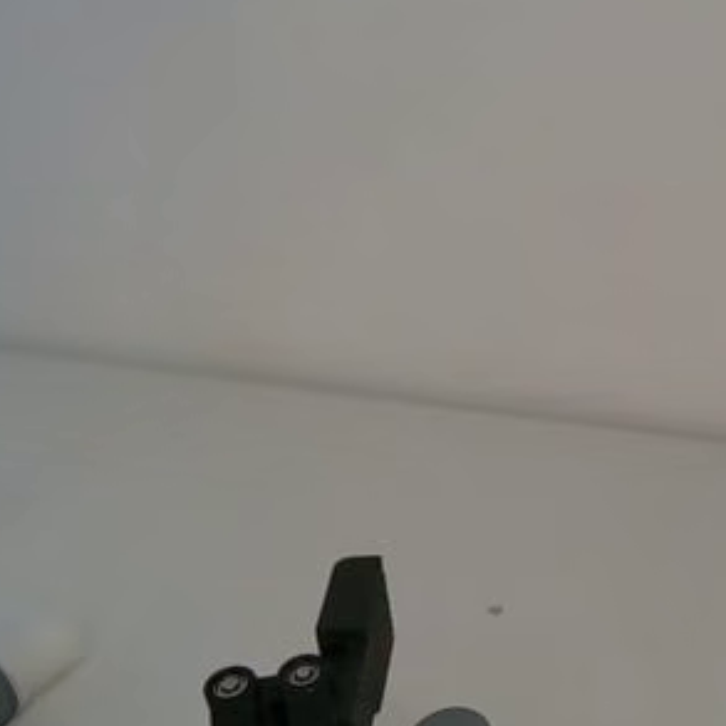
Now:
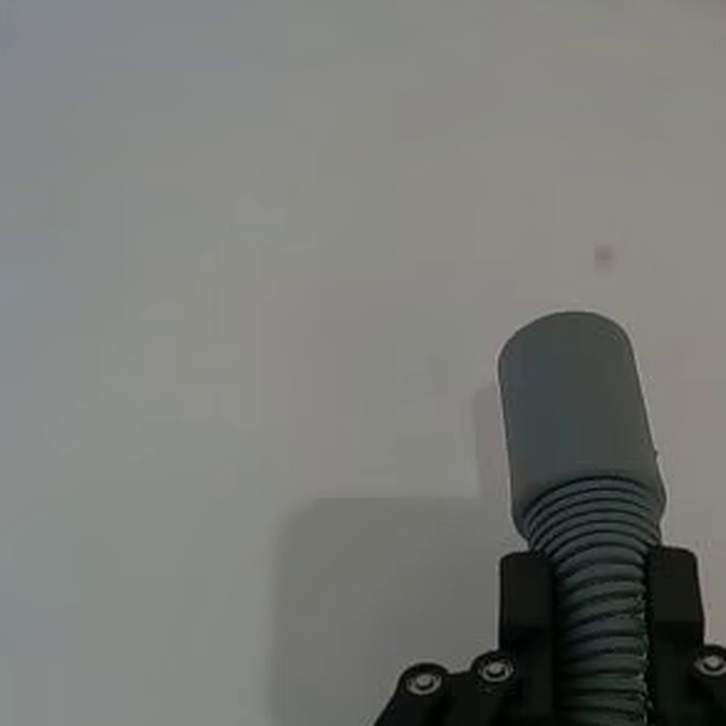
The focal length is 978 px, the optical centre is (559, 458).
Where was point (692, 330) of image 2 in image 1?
[548, 653]
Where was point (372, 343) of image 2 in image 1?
hidden
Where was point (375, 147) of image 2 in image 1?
[309, 561]
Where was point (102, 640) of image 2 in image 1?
out of view
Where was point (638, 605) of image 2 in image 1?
out of view
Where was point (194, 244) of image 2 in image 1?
[185, 647]
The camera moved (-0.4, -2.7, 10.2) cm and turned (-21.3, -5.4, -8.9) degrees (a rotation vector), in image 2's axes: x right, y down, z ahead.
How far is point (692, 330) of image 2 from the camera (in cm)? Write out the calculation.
In image 1: (548, 653)
Lens distortion: small
Corrected for the turn = (548, 653) rotated by (21.3, 5.4, 8.9) degrees = (639, 290)
Disparity in x = 639 − 692 = -53 px
Pixels from centre = 639 − 559 = 80 px
Depth = (focal length × move right − pixels from centre × move ahead) / disparity = (978 × (-0.4) − 80 × 10.2) / (-53) = (-391.2 − 816) / (-53) = -1207.2 / (-53) = 22.8 cm
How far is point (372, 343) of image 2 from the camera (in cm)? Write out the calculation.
In image 1: hidden, so can't triangulate
Depth ≈ 22.6 cm
